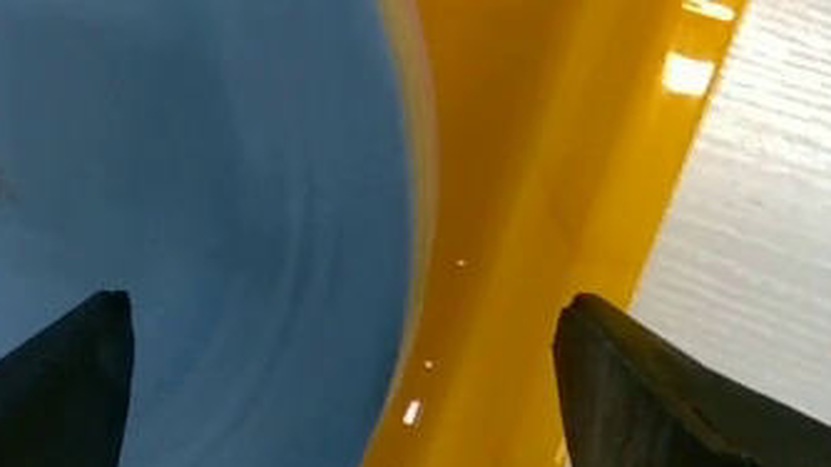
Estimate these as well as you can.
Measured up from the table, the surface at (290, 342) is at 7.6 centimetres.
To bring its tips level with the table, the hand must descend 7.3 centimetres.
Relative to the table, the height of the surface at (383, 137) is 8.7 centimetres.
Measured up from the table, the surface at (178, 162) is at 6.5 centimetres.
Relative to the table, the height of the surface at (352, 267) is 8.3 centimetres.
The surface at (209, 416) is 7.1 centimetres above the table.
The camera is 21.2 centimetres above the table.
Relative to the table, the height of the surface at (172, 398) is 6.7 centimetres.
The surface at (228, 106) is 7.1 centimetres above the table.
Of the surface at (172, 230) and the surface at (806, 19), the surface at (806, 19) is lower.
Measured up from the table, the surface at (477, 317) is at 0.0 centimetres.
